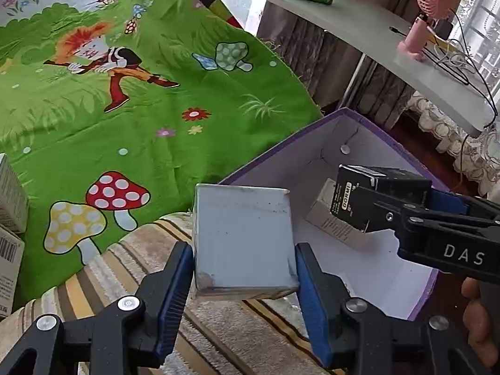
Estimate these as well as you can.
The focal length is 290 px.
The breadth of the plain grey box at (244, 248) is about 3.9 cm.
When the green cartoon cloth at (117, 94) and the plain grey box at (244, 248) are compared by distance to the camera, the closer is the plain grey box.
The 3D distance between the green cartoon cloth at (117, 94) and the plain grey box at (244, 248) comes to 33.1 cm.
